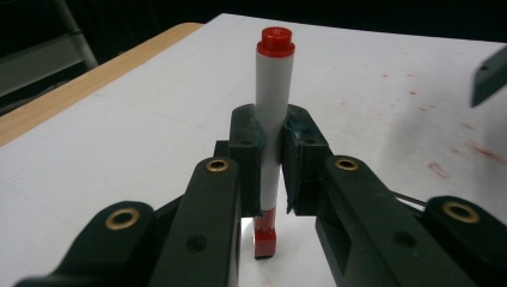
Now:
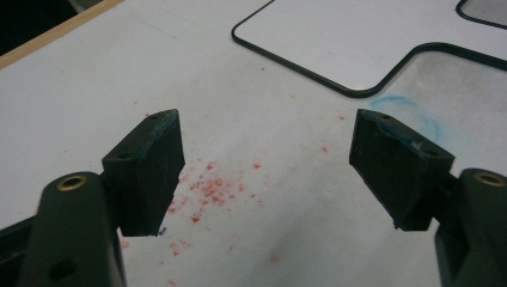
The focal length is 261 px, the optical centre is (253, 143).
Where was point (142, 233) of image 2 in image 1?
on the gripper
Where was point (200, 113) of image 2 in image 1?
out of view
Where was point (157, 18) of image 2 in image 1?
out of view
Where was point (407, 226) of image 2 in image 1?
on the gripper
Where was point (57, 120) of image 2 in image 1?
out of view
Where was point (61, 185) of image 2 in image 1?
on the gripper
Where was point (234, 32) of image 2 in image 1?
out of view
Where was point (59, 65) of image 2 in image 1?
out of view
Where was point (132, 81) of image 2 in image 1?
out of view
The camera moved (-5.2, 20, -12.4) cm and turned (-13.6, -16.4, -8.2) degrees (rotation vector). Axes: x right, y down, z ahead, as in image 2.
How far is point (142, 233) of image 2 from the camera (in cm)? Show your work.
In image 1: it moves with the camera, so can't triangulate
Estimated depth ≈ 8.0 cm
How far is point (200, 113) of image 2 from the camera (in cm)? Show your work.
In image 1: out of view, so can't triangulate
Estimated depth ≈ 21.0 cm
